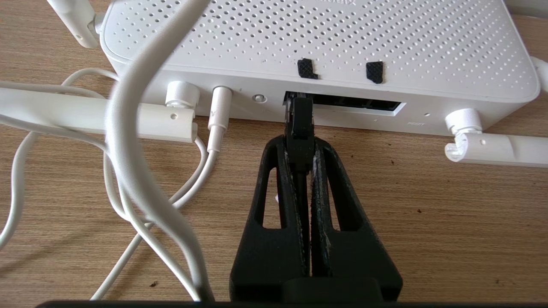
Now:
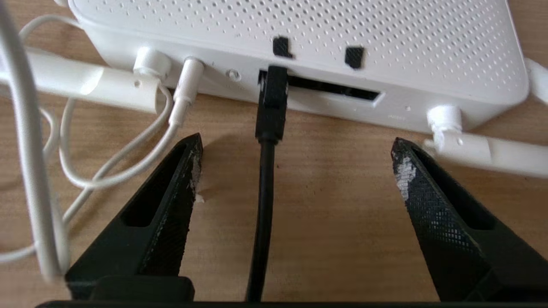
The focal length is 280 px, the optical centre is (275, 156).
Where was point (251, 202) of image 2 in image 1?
hidden
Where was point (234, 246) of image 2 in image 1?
out of view
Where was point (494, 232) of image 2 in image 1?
on the gripper
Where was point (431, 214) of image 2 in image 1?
on the gripper
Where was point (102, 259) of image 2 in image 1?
on the gripper
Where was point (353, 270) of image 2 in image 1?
out of view
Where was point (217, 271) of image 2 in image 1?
out of view
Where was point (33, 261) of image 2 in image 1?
out of view
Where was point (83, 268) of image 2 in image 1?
on the gripper
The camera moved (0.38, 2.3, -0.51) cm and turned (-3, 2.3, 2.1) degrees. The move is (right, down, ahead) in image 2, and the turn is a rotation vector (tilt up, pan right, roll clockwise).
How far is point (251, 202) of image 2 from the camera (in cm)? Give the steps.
In image 1: hidden, so can't triangulate
Depth ≈ 12.1 cm
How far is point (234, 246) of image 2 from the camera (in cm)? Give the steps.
In image 1: out of view, so can't triangulate
Depth ≈ 11.2 cm
